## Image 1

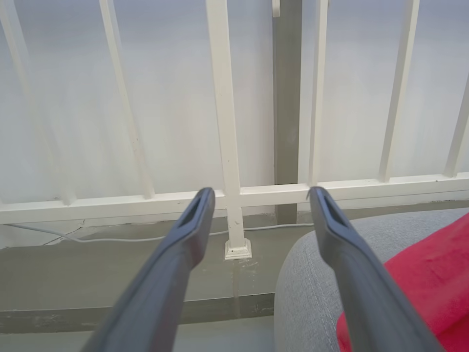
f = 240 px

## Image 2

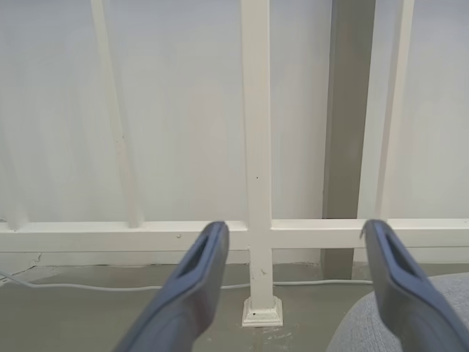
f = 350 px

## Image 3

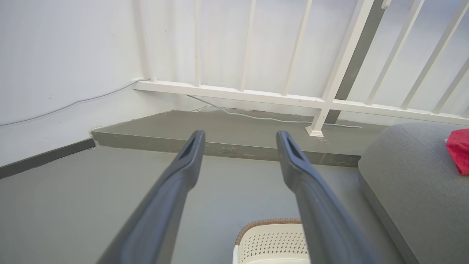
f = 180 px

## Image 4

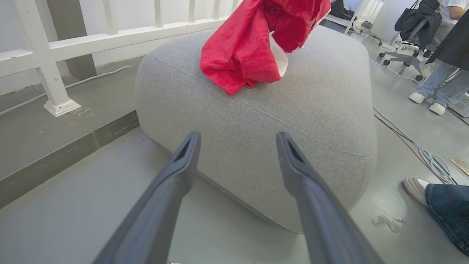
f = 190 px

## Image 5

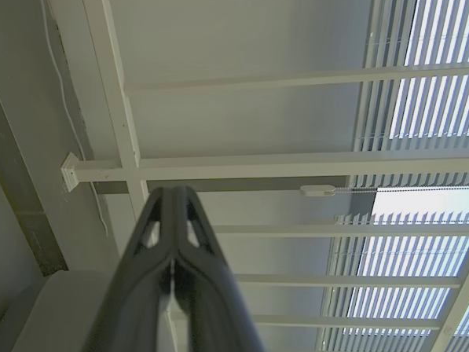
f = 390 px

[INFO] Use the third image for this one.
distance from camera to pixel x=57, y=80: 58.5 cm.
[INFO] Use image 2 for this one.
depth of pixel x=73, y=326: 64.9 cm.
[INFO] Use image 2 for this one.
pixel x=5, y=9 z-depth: 74.7 cm.
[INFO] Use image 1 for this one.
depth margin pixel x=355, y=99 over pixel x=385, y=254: 51.3 cm.
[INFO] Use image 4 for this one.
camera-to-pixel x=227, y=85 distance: 33.6 cm.
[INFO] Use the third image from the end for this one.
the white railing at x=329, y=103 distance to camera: 81.7 cm.
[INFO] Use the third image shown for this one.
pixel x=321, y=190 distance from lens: 6.9 cm.
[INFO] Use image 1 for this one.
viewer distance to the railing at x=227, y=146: 55.5 cm.
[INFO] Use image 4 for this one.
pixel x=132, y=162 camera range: 56.1 cm.
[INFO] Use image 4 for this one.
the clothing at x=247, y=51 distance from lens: 32.2 cm.
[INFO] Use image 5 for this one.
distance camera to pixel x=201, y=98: 102.8 cm.
